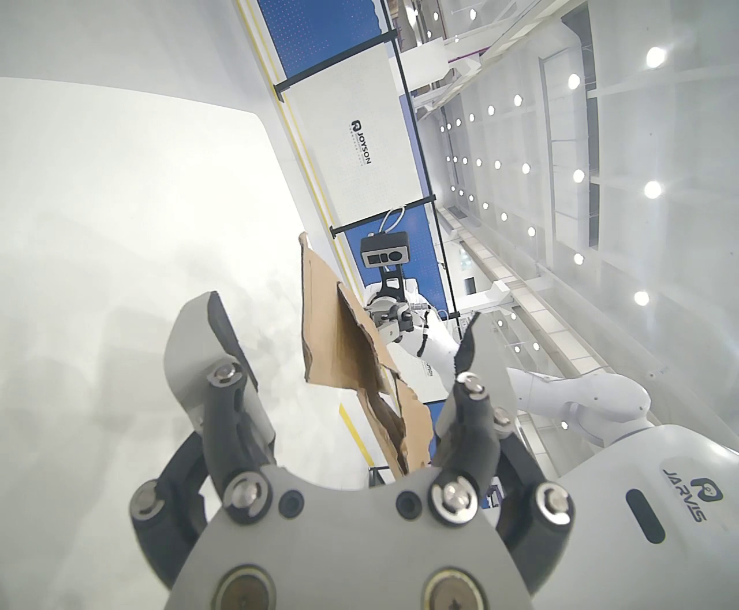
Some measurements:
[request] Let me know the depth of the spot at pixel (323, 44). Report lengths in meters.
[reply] 2.328 meters from the camera.
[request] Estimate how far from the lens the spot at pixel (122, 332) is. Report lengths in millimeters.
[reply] Depth: 201 millimeters.
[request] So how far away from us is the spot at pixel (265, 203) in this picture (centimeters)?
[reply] I'd say 48.6 centimeters.
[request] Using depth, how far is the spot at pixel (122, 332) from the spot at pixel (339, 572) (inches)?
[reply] Best guess: 9.2 inches.
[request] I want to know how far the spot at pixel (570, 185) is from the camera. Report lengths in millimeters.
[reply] Around 4530 millimeters.
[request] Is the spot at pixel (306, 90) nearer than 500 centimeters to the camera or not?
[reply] yes
